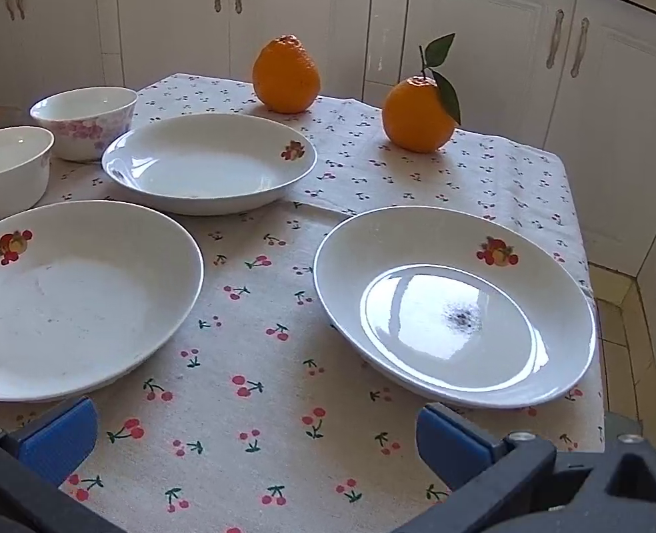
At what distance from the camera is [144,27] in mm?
1249

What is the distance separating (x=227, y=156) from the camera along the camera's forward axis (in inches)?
18.32

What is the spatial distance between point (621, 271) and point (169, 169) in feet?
4.04

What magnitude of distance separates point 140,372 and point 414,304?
17.3 cm

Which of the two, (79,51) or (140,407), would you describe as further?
(79,51)

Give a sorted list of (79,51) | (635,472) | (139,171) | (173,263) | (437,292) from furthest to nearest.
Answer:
(79,51)
(139,171)
(437,292)
(173,263)
(635,472)

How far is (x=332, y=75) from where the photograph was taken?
1190 mm

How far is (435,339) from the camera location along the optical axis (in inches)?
11.46

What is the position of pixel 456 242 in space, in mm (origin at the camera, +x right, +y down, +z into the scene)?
(95, -18, 361)

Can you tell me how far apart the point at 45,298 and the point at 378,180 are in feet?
1.01

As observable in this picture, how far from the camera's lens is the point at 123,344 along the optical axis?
258 mm

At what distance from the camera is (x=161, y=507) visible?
190 millimetres

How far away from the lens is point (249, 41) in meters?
1.20

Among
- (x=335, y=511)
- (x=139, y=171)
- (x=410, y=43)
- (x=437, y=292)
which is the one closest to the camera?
(x=335, y=511)

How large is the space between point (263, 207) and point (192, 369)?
0.584ft

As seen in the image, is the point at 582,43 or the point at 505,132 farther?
the point at 505,132

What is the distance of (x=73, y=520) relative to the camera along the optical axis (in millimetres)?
56

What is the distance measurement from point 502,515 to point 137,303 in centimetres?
26.1

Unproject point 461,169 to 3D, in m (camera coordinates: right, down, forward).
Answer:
(0.144, -0.104, 0.513)

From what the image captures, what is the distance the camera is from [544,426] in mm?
249

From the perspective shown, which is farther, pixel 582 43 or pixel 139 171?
pixel 582 43

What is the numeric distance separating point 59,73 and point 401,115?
56.71 inches

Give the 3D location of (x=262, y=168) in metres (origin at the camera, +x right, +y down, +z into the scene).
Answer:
(-0.060, -0.091, 0.454)
